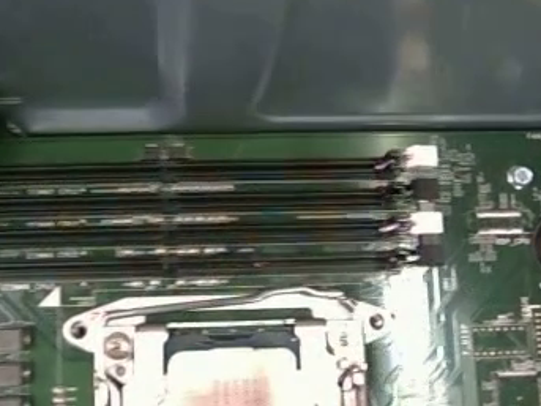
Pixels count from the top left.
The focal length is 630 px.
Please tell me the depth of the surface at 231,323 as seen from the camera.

approximately 19.4 cm

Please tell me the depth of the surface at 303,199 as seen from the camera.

approximately 20.7 cm

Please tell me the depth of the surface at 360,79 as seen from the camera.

approximately 18.0 cm

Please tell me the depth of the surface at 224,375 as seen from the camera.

approximately 18.7 cm

